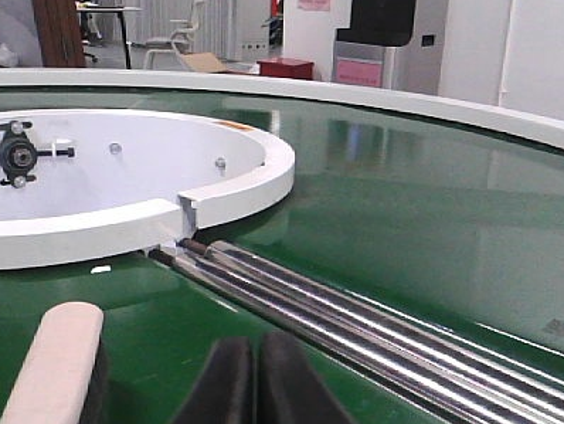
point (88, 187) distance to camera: 1147 mm
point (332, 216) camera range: 812 mm
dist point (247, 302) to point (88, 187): 647 mm
